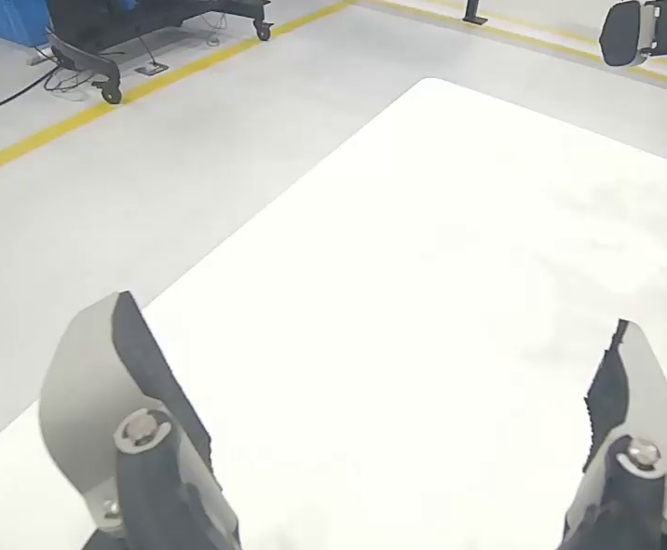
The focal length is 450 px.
- How far back from the lens is pixel (227,278)?
- Looking through the camera, pixel (227,278) is about 0.44 m away.
- Pixel (581,31) from pixel (57,441), distance?
- Pixel (581,31) and pixel (57,441) sit about 3.40 m from each other.
- How far back from the lens is pixel (581,31)?
- The depth of pixel (581,31) is 2.65 m.
- Camera-to-pixel (341,56) range?
- In this image, the depth of pixel (341,56) is roughly 2.45 m.
- Which is nearer in depth, pixel (312,28) or pixel (103,382)?
- Weighing pixel (312,28) against pixel (103,382) for camera distance, the nearer is pixel (103,382).
- Where along the depth axis is pixel (528,68), counting from the camera?
- The depth of pixel (528,68) is 2.48 m.
- Please verify whether the lens is less than 0.05 m from pixel (57,441). (Y/N)
- N.
